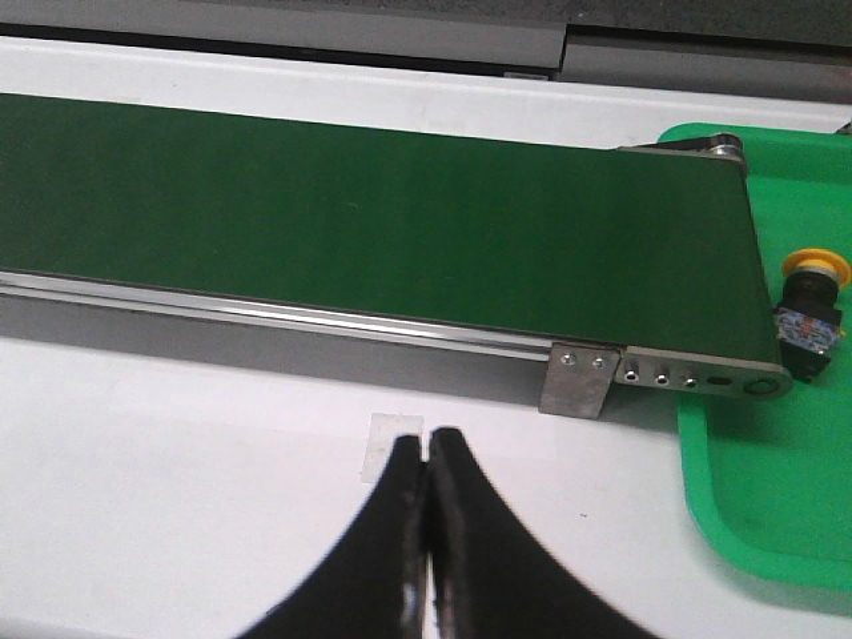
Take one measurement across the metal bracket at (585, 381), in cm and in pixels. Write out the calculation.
Actual size ~ 3.3 cm
Endpoints: (547, 373), (608, 386)
Apparent size = sqrt((608 - 547)**2 + (386 - 373)**2) = 62 px
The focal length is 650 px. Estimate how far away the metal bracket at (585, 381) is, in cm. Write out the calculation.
Distance = focal length * actual size / apparent size = 650 * 3.3 / 62 = 34.6 cm
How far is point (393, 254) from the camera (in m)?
0.360
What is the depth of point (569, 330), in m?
0.328
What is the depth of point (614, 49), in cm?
55.3
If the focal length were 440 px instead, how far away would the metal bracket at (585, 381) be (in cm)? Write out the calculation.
Distance = focal length * actual size / apparent size = 440 * 3.3 / 62 = 23.4 cm
